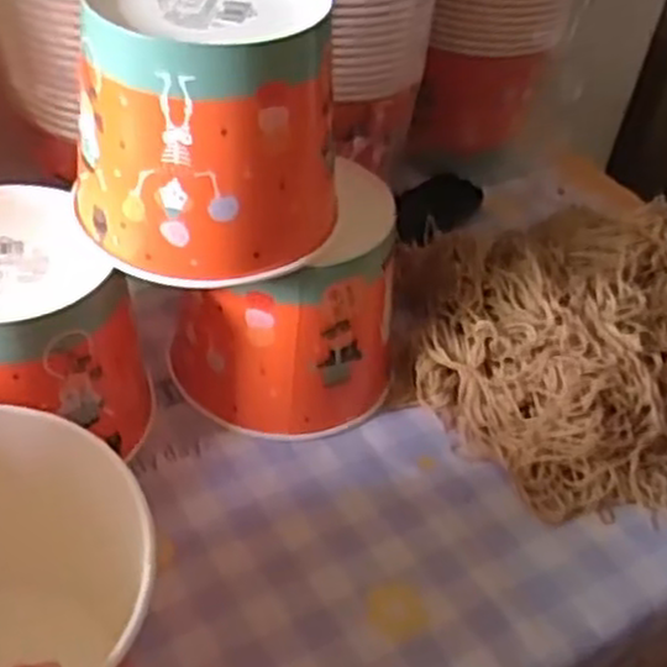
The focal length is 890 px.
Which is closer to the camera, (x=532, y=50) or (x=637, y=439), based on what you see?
(x=637, y=439)

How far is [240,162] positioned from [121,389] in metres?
0.17

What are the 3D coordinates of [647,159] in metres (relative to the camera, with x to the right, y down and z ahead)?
(0.456, -0.253, 1.316)

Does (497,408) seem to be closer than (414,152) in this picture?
Yes

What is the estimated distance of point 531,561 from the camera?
21.75 inches

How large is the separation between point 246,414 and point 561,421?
20.2cm

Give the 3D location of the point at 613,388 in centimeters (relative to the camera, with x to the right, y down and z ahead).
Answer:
(18.0, 3.5, 58.6)

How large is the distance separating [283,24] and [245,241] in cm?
11.6

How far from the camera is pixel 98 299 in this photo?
505 millimetres

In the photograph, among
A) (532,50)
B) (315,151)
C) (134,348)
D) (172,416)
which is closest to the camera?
(315,151)

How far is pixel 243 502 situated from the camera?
555 mm

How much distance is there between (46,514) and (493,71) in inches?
22.05

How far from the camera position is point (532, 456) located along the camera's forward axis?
1.859ft

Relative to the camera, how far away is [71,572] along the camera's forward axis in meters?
0.45

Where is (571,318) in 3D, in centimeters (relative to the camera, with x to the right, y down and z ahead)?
(16.4, -1.1, 62.4)

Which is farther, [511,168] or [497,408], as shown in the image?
[511,168]

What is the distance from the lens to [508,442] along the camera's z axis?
0.59m

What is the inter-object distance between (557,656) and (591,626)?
32 mm

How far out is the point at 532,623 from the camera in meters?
0.52

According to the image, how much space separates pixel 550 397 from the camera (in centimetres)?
58.7

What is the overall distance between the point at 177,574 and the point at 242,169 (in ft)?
0.77

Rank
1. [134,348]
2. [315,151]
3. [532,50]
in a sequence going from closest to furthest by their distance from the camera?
[315,151]
[134,348]
[532,50]

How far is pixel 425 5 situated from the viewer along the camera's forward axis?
2.212 ft
